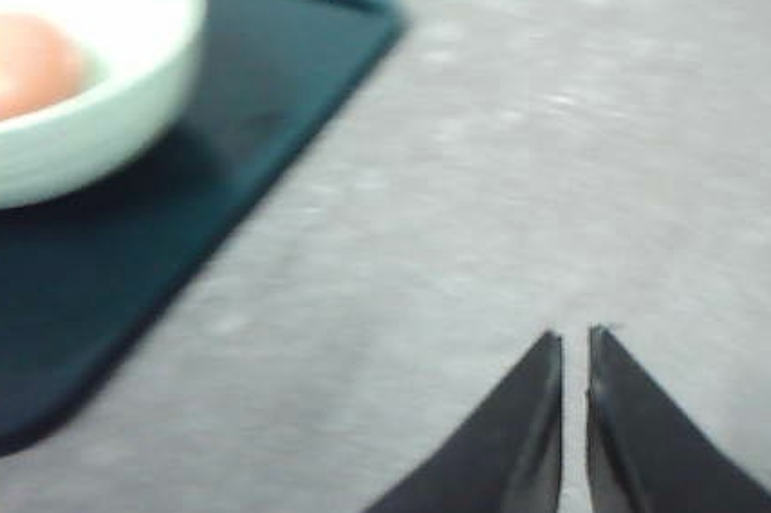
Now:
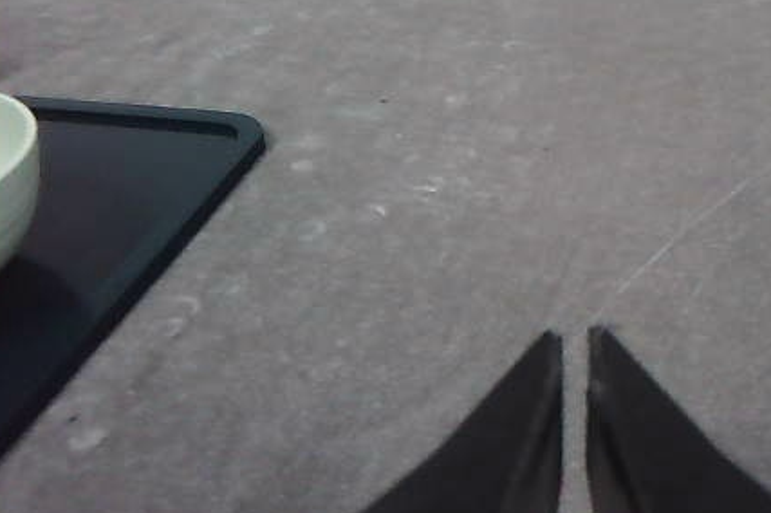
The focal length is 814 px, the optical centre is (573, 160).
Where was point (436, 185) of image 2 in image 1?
[569, 96]
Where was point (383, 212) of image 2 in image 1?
[516, 120]
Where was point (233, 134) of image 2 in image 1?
[374, 13]
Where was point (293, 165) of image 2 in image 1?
[430, 55]
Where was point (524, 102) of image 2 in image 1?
[665, 10]
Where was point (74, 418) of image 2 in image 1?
[222, 295]
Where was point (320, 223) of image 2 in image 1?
[454, 123]
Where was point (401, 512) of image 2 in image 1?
on the gripper
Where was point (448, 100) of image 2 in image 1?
out of view
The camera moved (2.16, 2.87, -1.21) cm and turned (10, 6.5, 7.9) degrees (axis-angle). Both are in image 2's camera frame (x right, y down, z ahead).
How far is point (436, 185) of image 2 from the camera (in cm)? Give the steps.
In image 1: (569, 96)
Lens distortion: small
Corrected for the turn = (569, 96) rotated by (-10, -6.5, -7.9) degrees = (477, 246)
Disparity in y = 246 - 185 = 61 px
Pixels from centre = 246 - 160 = 86 px
Depth = (focal length * move down - pixels from centre * move ahead) / disparity = (814 * 2.87 - 86 * (-1.21)) / 61 = (2336.18 - (-104.06)) / 61 = 2440.24 / 61 = 40.0 cm
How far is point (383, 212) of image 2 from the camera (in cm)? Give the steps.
In image 1: (516, 120)
Lens distortion: small
Corrected for the turn = (516, 120) rotated by (-10, -6.5, -7.9) degrees = (426, 278)
Disparity in y = 278 - 212 = 66 px
Pixels from centre = 278 - 160 = 118 px
Depth = (focal length * move down - pixels from centre * move ahead) / disparity = (814 * 2.87 - 118 * (-1.21)) / 66 = (2336.18 - (-142.78)) / 66 = 2478.96 / 66 = 37.6 cm
